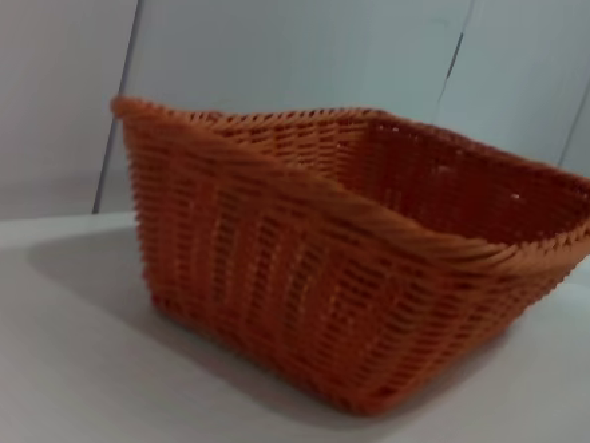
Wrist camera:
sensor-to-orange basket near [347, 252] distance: 0.329 metres
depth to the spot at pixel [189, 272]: 0.394 metres
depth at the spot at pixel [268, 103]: 0.587 metres
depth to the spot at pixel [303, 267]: 0.347 metres
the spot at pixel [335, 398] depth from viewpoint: 0.376 metres
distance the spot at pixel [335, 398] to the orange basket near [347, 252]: 0.084 metres
